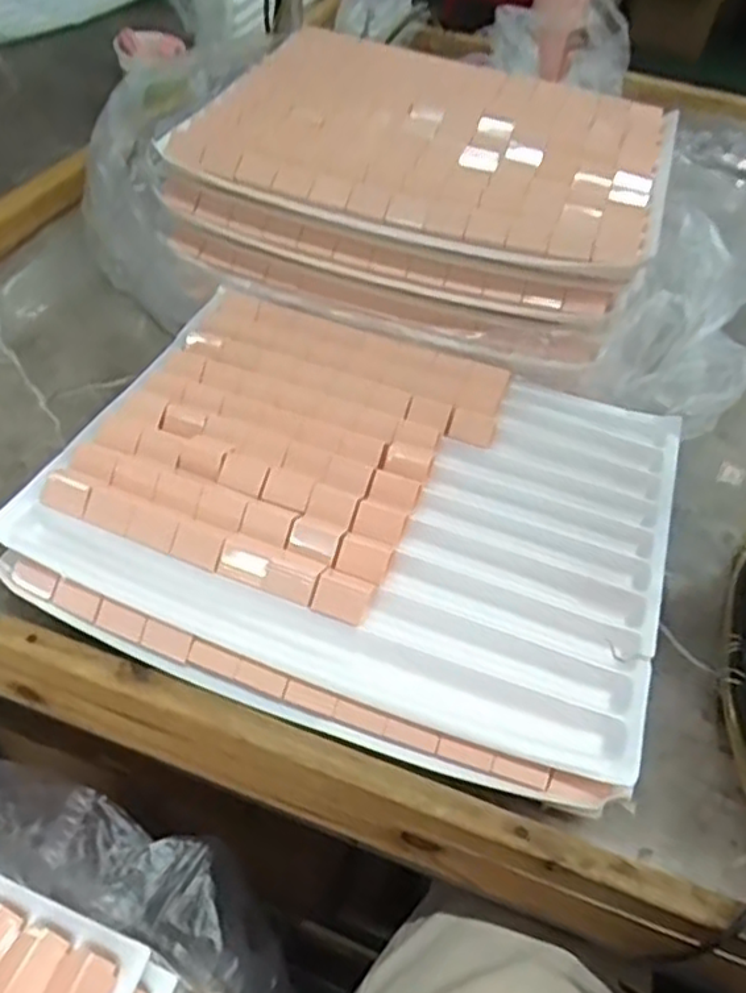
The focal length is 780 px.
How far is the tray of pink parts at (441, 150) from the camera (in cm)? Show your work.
Endpoints: (178, 127), (646, 234)
Physical size ≈ 40.3 cm
Size in the image = √((646 - 178)² + (234 - 127)²) = 480 px
Depth = focal length · physical size / size in the image = 780 · 40.3 / 480 = 65.5 cm
